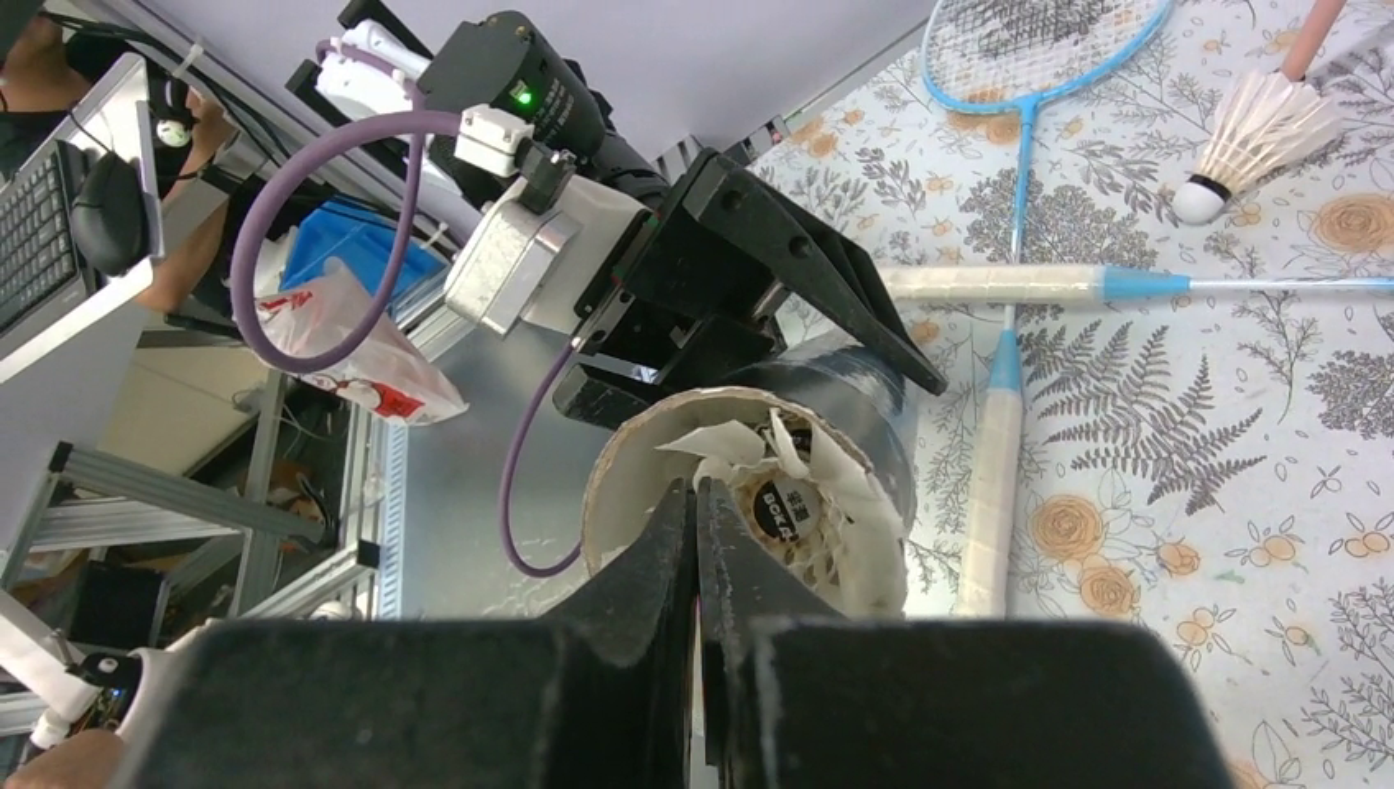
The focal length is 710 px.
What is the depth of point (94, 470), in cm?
189.5
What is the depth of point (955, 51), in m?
0.629
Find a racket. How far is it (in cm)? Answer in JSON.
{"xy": [1013, 53], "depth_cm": 59.1}
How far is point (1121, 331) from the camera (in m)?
0.445
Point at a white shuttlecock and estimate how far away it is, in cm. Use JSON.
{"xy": [1274, 119], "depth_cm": 40.5}
